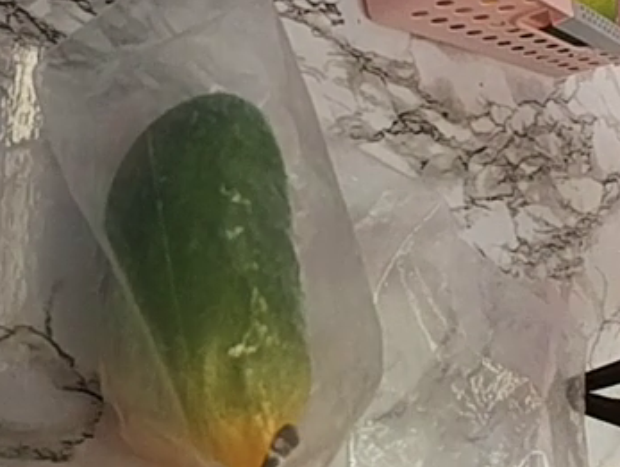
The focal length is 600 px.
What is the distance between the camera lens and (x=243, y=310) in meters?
0.128

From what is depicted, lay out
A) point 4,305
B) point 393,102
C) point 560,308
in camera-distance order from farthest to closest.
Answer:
point 560,308
point 393,102
point 4,305

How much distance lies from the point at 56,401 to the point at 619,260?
16.24 inches

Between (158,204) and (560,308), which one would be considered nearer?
(158,204)

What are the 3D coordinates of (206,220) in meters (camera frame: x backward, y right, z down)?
(-0.134, -0.023, -0.003)

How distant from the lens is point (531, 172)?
0.359 metres

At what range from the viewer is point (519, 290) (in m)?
0.335

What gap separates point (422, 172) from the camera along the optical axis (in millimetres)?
293

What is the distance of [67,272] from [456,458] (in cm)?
21.1

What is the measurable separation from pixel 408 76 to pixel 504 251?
113 mm

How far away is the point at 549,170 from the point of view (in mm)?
375

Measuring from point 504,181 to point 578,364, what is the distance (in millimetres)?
139

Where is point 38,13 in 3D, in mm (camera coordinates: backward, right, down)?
(-184, -93, -76)

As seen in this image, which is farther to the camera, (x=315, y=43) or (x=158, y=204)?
(x=315, y=43)

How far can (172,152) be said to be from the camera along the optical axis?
141mm

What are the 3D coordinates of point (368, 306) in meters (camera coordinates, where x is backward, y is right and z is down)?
(-0.259, 0.026, 0.032)

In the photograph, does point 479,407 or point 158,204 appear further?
point 479,407

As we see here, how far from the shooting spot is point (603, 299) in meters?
0.406

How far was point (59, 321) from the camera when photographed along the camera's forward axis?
179mm

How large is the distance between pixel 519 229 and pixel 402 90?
11.4 centimetres

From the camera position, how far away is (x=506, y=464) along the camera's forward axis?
0.313 m

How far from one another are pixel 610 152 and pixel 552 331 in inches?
7.04

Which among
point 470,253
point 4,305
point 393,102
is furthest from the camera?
point 470,253
